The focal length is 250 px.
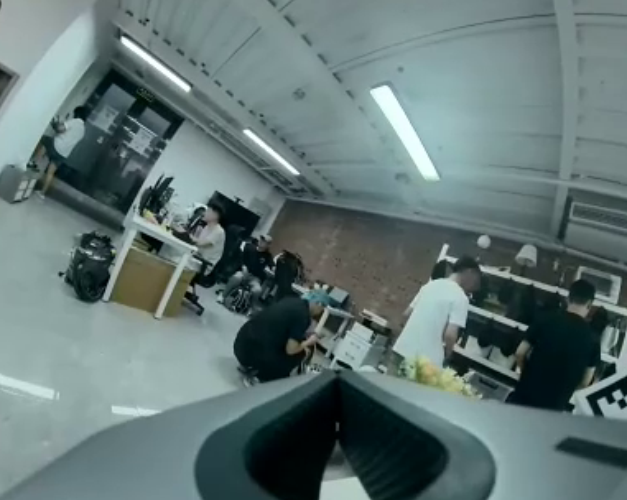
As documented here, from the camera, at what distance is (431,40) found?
1.353m

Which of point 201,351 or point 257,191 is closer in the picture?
point 201,351

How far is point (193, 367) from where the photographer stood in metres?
1.660

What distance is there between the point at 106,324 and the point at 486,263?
12.662ft

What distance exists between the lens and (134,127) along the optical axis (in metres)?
3.694

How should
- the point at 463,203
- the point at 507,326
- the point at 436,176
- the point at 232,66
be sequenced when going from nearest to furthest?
1. the point at 507,326
2. the point at 436,176
3. the point at 232,66
4. the point at 463,203

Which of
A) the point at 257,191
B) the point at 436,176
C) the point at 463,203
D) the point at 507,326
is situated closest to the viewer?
the point at 507,326

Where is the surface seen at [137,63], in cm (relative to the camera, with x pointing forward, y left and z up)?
(298.6, 291.4, 302.0)

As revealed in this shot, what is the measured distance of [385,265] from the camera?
12.171ft

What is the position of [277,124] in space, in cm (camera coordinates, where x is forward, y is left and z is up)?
(375.4, 60.6, 205.1)

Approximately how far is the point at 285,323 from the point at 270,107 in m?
3.112

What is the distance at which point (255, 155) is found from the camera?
15.119ft

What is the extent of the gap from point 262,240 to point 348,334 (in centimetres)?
207.0

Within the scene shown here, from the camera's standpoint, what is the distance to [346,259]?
4311mm

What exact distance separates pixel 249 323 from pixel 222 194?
339.1 cm

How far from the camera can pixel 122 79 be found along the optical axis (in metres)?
3.338

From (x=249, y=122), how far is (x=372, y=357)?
3.964 metres

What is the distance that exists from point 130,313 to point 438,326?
8.018ft

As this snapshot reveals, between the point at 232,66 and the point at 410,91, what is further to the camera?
the point at 232,66

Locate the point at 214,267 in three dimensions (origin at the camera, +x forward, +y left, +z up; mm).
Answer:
(2753, 1138, -200)

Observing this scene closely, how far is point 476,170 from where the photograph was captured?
2.353 metres

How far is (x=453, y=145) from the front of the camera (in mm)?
2298
